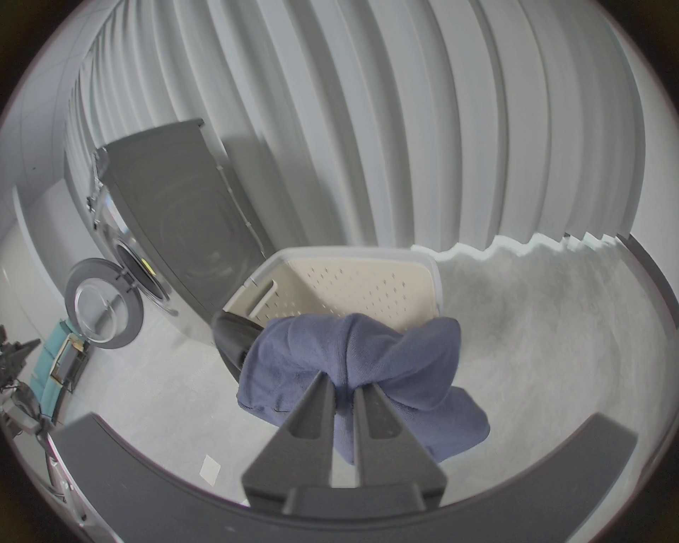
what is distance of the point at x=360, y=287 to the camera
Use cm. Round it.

42 centimeters

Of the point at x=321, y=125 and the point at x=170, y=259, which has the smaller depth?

the point at x=170, y=259

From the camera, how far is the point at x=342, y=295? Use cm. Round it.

47 centimeters

